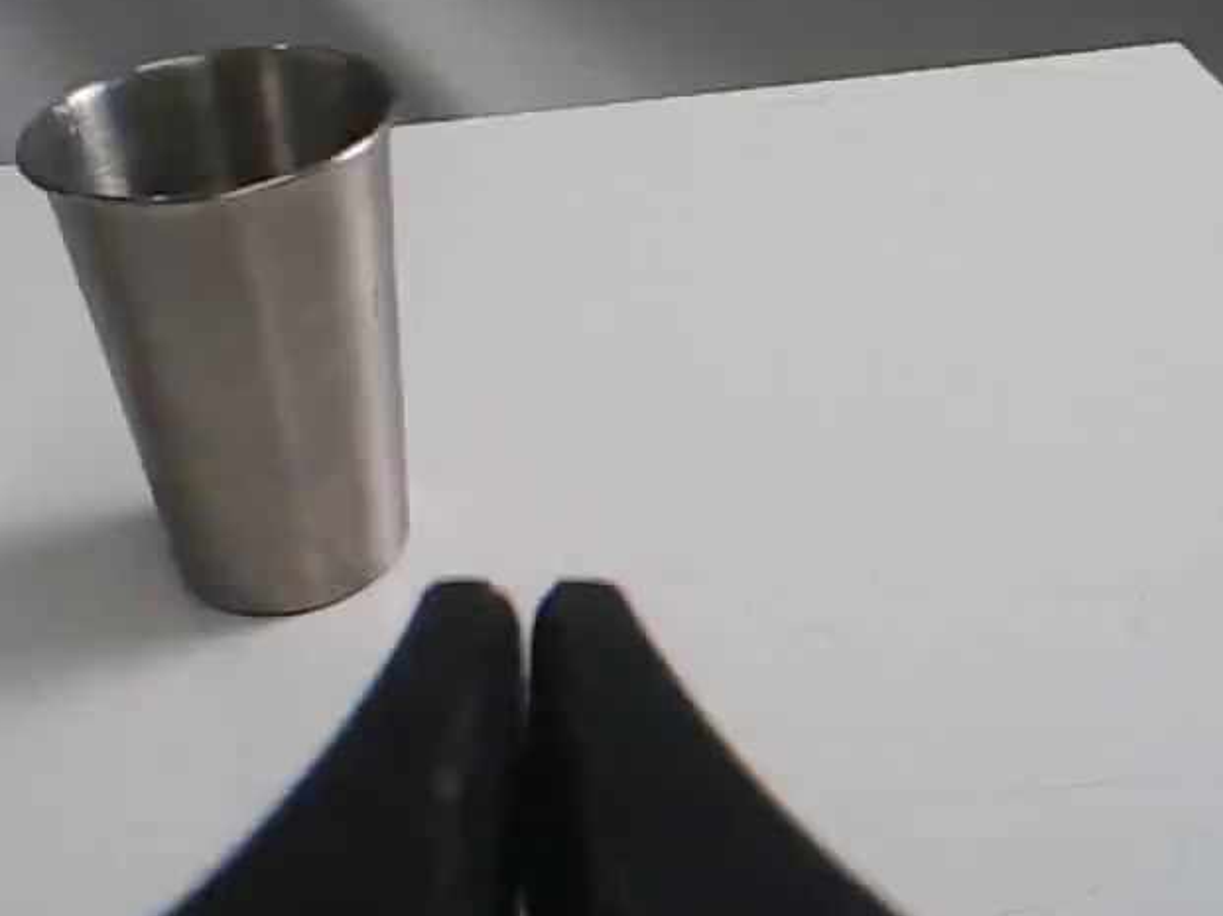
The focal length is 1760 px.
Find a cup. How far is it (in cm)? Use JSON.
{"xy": [239, 320], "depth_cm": 40.0}
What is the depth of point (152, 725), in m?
0.40
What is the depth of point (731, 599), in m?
0.43
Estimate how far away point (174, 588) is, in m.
0.45
